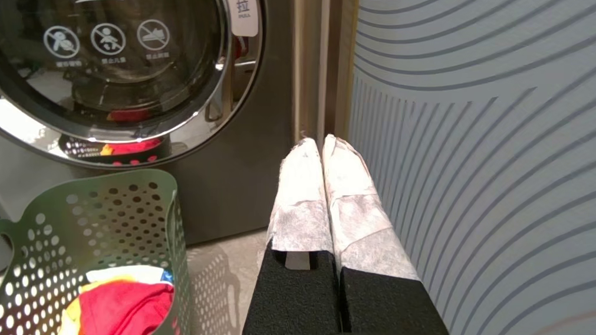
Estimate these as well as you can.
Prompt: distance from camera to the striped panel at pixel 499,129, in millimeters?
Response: Estimated at 222 millimeters.

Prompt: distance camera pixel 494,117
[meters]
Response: Somewhere near 0.224 meters.

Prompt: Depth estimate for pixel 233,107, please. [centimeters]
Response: Roughly 76.1 centimeters from the viewpoint.

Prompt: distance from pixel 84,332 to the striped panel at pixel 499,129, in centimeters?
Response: Around 75.1 centimeters.

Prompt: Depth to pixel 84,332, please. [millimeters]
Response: Roughly 677 millimeters.

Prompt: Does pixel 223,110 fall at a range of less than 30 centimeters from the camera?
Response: no

